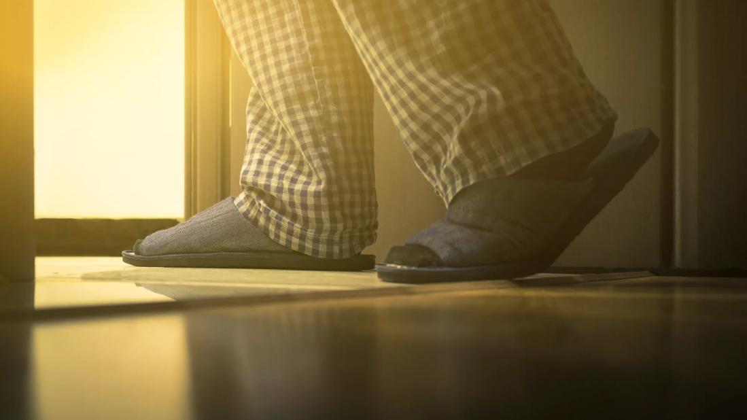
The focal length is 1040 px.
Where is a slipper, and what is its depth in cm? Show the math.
Location: (569, 230)
Edges: (387, 281), (656, 147)
Span in pixels = sqrt((656 - 387)^2 + (281 - 147)^2) = 301 px
Physical span: about 26.5 cm
Depth = focal length * physical span / span in pixels = 1040 * 26.5 / 301 = 91.6 cm
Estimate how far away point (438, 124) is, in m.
0.954
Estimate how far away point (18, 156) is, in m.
0.863
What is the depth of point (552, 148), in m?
0.912
